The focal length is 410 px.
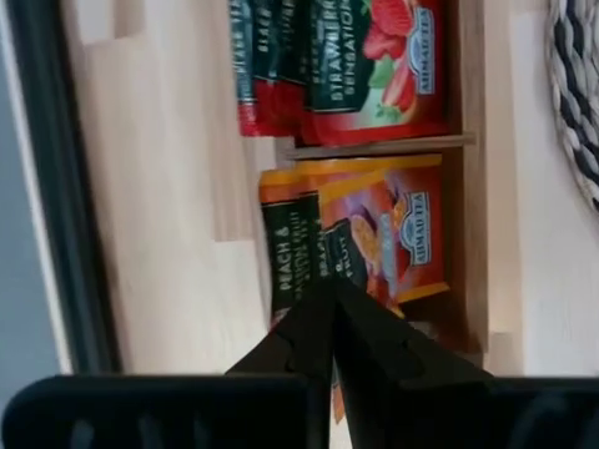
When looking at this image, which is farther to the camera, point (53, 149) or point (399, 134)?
point (53, 149)

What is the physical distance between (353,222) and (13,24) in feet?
0.732

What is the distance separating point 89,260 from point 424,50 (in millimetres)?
212

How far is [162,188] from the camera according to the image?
0.761 feet

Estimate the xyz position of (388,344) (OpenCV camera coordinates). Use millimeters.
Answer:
(15, 20, 69)

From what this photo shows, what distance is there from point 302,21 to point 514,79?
10.9cm

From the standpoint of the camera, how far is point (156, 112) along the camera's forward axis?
8.92 inches

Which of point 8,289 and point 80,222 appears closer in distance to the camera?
point 80,222

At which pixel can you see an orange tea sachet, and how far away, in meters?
[379,235], 0.155 meters

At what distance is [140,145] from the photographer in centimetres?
23.1

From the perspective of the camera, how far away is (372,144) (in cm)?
14.9

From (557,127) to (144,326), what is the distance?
0.804ft

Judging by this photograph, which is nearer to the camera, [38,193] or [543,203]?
[543,203]

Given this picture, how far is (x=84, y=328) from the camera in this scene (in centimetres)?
23.9

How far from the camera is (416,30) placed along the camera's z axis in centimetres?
14.8

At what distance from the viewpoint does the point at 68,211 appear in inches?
9.12

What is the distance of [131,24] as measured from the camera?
0.223m

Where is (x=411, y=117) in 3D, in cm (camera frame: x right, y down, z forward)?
(4.2, -4.0, 15.3)
